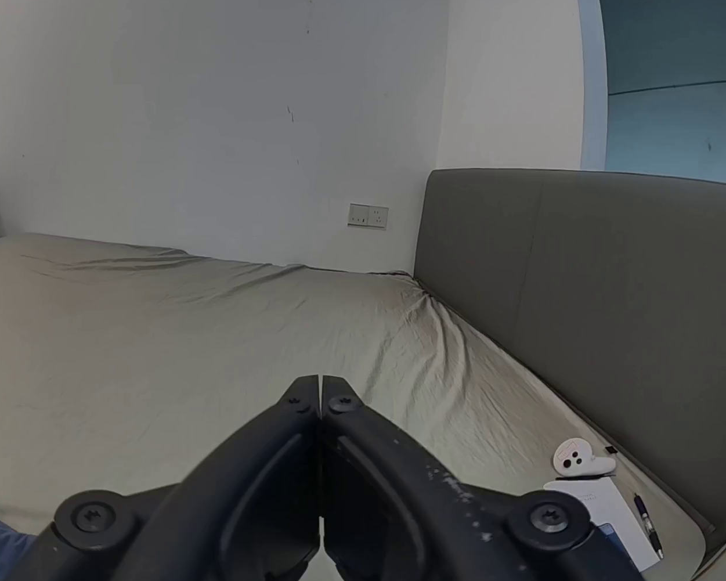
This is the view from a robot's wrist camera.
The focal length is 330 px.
**Please tell me the depth of the surface at (591, 329) as seen from the camera. In cm, please.**
Approx. 58.5 centimeters.

**Give me the depth of the surface at (163, 176). In cm, please.**
Approx. 116.7 centimeters.

**what is distance of the surface at (213, 280) to the camera
In cm, please.**
Approx. 107.1 centimeters.

